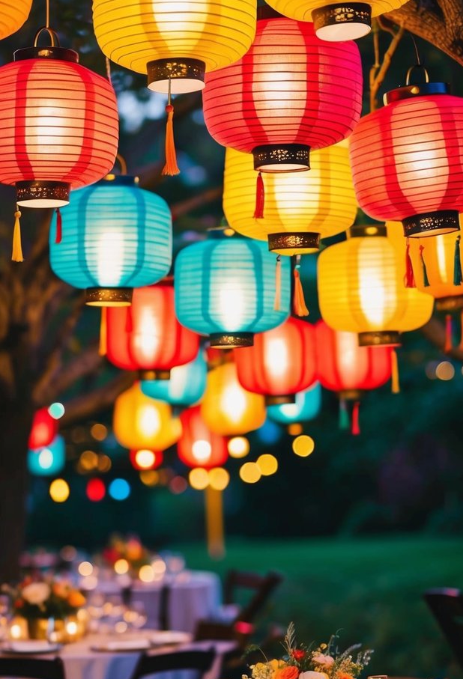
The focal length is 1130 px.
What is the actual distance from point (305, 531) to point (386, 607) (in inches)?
259

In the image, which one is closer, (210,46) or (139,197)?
(210,46)

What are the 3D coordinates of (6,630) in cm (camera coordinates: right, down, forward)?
(-134, 173, 672)

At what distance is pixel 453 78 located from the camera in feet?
23.8

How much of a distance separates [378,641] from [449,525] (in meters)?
4.04

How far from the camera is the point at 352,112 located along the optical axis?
3.66 meters

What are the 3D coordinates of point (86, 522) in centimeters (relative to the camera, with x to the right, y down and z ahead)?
(-277, 349, 2164)

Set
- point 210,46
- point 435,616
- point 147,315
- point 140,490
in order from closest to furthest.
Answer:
point 210,46 → point 147,315 → point 435,616 → point 140,490

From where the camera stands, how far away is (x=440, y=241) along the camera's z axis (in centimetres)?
490

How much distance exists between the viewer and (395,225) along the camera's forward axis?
496 cm

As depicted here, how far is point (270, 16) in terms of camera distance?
3615 mm

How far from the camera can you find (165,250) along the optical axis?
4.66 m

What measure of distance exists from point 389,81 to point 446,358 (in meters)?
4.46

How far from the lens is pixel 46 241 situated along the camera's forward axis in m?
7.03

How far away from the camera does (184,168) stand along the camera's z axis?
1488cm

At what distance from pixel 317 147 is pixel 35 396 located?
4.44m

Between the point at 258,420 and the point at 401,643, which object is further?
the point at 401,643

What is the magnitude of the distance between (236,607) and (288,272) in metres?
6.58

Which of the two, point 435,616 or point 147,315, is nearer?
point 147,315

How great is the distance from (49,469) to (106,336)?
27.2ft

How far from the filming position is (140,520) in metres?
21.8

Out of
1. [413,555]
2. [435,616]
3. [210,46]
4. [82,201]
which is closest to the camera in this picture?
[210,46]

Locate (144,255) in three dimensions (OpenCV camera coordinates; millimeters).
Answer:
(-349, -338, 4567)
